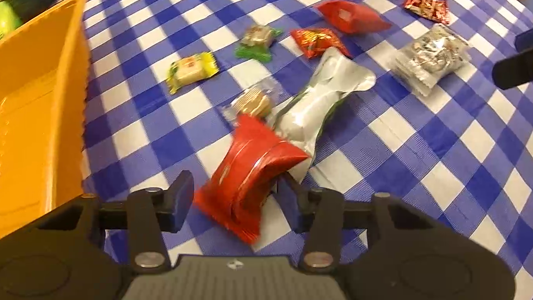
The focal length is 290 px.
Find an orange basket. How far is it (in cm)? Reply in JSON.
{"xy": [10, 133], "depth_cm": 25.5}
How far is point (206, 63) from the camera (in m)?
0.244
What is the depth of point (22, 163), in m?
0.227
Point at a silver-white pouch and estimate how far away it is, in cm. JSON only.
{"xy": [315, 102], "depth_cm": 18.3}
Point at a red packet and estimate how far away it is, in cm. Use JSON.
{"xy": [250, 171], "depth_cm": 14.6}
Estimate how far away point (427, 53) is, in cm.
19.1
